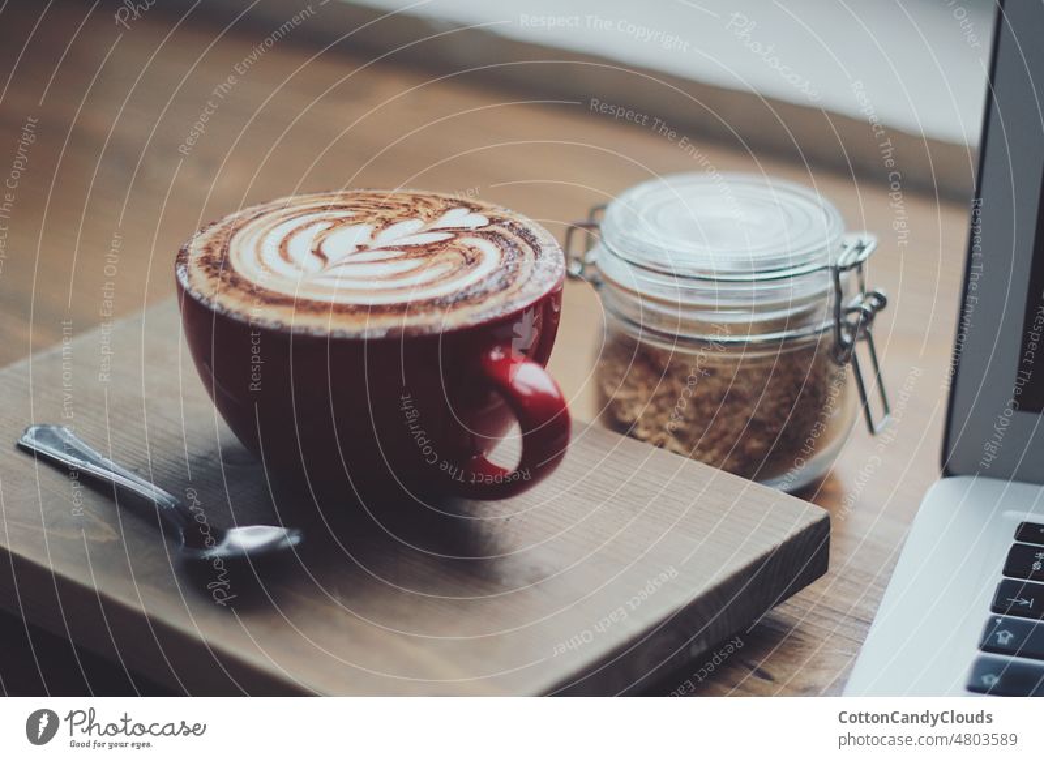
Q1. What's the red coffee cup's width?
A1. Around 4.3 in, I'd say.

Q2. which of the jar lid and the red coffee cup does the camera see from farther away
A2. Farther: the jar lid

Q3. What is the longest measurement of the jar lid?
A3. About 3.2 in, I think.

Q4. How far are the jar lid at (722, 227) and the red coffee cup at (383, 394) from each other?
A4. Somewhere around 6.5 in.

